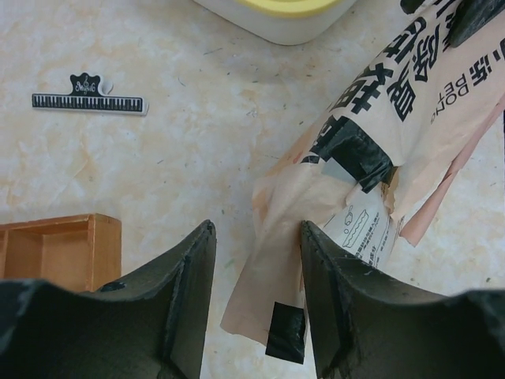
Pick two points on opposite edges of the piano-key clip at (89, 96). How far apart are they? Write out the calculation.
True span ≈ 4.0 cm
Opposite edges: (89, 110), (91, 76)
Span in pixels = √((91 - 89)² + (110 - 76)²) = 34 px
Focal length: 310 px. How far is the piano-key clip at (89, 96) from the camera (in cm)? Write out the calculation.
Depth = focal length × true span / span in pixels = 310 × 4.0 / 34 = 36.5 cm
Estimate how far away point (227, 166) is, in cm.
33.7
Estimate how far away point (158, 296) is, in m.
0.067
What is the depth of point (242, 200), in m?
0.326
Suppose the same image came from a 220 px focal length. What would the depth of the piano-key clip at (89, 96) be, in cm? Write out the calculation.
Depth = focal length × true span / span in pixels = 220 × 4.0 / 34 = 25.9 cm
